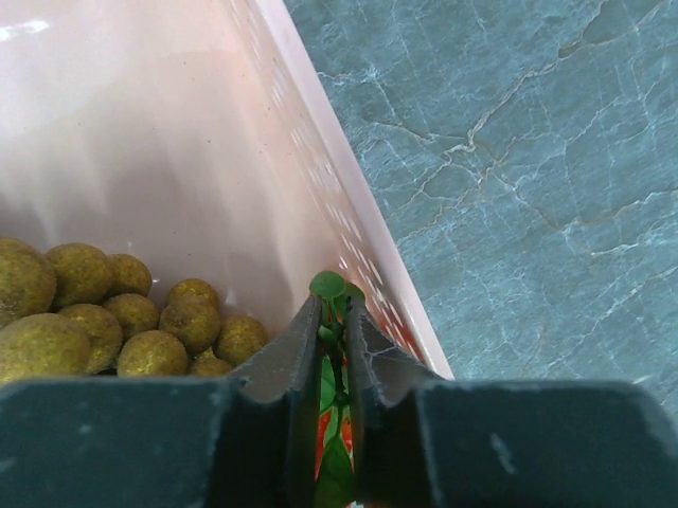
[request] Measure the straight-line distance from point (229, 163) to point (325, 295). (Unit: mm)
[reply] 74
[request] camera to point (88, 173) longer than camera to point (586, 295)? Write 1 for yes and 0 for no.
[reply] 0
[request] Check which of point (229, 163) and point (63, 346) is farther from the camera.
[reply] point (229, 163)
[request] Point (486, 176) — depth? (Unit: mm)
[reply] 189
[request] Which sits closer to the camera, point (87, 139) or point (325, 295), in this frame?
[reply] point (325, 295)
